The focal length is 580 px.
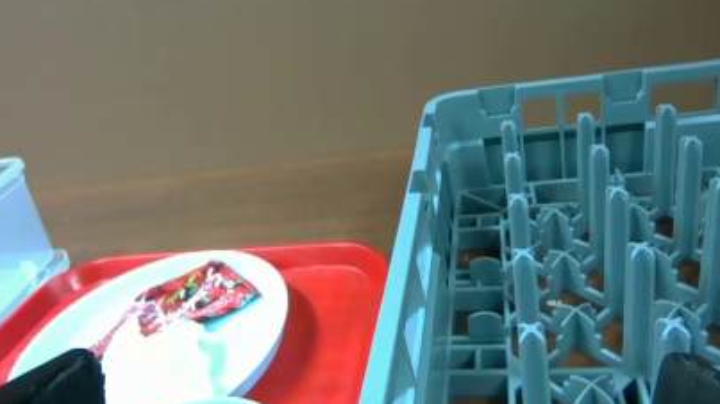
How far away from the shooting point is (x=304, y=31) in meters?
0.587

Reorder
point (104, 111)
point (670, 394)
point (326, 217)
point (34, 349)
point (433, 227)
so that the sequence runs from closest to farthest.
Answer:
point (670, 394), point (433, 227), point (34, 349), point (326, 217), point (104, 111)

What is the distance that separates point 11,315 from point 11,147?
1.090 ft

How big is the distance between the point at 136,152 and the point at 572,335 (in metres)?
0.546

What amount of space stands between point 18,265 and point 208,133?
0.235 meters

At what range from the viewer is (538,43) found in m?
0.557

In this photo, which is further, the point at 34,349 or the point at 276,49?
the point at 276,49

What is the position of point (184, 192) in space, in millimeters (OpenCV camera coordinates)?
(-192, -12, 646)

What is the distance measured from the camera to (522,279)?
27.3cm

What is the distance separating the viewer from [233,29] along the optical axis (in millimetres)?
598

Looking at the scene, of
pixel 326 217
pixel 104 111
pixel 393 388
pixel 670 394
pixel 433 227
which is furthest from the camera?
pixel 104 111

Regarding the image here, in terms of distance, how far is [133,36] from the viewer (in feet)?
2.028

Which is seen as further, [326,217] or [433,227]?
[326,217]

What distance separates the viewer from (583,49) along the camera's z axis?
0.553 metres

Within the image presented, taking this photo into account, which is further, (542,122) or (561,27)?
(561,27)

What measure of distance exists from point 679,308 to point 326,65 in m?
0.413

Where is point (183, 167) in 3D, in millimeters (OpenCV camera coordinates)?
(-207, -42, 688)

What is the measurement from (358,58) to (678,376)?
1.758 ft

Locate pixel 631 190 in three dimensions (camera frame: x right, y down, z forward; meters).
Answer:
(0.210, -0.009, 0.439)

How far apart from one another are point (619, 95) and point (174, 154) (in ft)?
1.589

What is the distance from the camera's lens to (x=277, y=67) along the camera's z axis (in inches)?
24.02

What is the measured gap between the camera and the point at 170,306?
42.1 centimetres

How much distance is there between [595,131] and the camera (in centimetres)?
44.0
